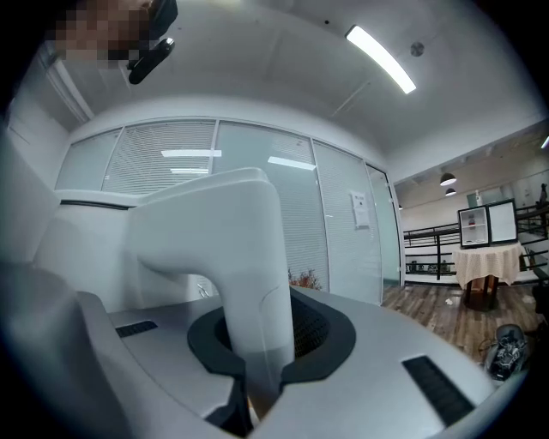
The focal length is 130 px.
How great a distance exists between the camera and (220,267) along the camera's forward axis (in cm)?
6.4

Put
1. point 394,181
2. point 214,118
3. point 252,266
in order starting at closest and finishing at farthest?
point 252,266
point 214,118
point 394,181

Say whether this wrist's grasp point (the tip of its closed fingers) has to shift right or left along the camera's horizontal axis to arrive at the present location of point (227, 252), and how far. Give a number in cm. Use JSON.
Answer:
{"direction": "left", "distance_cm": 1.8}

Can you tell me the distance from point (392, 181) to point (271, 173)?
2.674m

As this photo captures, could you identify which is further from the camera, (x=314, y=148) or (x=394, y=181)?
(x=394, y=181)

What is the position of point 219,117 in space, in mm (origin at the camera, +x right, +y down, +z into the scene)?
(-575, -1040, 1037)

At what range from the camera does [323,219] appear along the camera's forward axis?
1.265 metres

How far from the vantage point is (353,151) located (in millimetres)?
1742

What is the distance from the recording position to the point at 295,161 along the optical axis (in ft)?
4.162

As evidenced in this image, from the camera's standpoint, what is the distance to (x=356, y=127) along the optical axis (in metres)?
1.983

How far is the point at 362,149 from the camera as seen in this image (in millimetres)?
1867

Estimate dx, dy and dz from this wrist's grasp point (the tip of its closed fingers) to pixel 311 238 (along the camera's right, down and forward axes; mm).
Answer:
(339, 122, 1073)

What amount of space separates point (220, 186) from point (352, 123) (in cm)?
306.9

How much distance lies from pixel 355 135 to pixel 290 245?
236.2 centimetres

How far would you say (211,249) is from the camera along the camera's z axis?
64mm

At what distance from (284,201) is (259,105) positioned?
4.115ft

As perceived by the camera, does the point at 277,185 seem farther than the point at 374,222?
No

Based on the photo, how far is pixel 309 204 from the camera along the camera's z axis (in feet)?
4.048

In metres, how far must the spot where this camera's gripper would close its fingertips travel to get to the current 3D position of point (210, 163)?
1.143

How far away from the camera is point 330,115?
1.744 meters

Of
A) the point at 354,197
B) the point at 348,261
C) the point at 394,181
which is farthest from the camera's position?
the point at 394,181

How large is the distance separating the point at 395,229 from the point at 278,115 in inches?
107.67

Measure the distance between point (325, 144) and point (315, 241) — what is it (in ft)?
4.154

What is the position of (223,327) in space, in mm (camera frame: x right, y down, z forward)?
(-34, 68, 65)

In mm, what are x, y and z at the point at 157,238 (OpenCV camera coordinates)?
(-74, 12, 63)

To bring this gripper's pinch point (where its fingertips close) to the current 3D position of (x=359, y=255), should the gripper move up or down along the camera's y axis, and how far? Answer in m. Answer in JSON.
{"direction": "down", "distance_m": 0.374}

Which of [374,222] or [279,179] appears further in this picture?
[374,222]
